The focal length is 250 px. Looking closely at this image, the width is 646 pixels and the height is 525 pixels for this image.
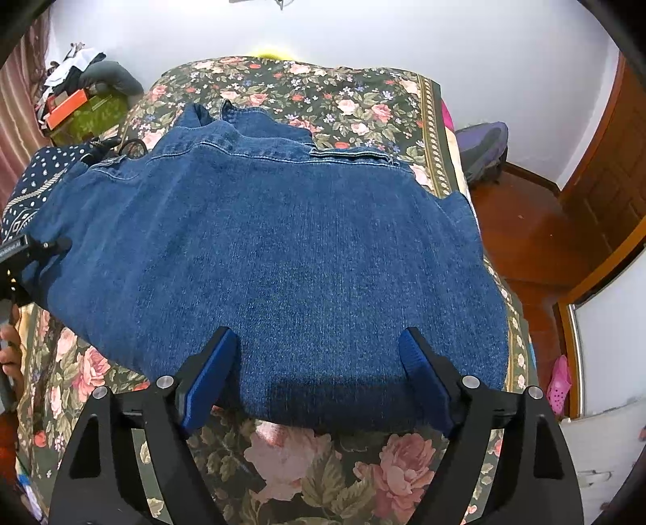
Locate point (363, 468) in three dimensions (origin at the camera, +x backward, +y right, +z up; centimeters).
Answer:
(-9.3, 2.5, -10.1)

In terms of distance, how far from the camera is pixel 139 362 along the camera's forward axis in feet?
0.336

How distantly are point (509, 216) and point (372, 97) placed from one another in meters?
1.086

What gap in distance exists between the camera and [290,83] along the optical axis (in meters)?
0.437

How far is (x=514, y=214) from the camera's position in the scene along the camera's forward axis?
101.7cm

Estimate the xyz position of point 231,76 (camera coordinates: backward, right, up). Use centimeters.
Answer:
(-44.1, -19.9, 45.3)

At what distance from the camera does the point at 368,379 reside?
0.323 ft

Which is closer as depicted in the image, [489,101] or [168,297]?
[168,297]

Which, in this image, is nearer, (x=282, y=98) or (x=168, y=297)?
(x=168, y=297)

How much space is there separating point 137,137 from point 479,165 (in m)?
1.326

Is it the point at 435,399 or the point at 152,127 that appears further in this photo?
the point at 152,127

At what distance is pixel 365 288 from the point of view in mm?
125

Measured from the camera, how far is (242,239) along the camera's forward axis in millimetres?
142

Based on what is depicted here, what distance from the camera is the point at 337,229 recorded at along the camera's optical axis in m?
0.146

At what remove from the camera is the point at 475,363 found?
0.099m

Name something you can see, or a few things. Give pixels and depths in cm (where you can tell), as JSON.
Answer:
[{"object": "wooden floor", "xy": [525, 242], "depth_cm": 92.1}, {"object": "wooden door", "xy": [606, 181]}, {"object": "purple backpack", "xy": [482, 149], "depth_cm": 89.9}, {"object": "floral bedspread", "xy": [306, 456], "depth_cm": 9.7}, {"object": "orange box", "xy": [67, 107]}, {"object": "blue denim jacket", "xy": [274, 250], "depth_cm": 13.7}]

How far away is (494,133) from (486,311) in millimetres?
1251

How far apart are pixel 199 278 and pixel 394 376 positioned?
0.362 feet
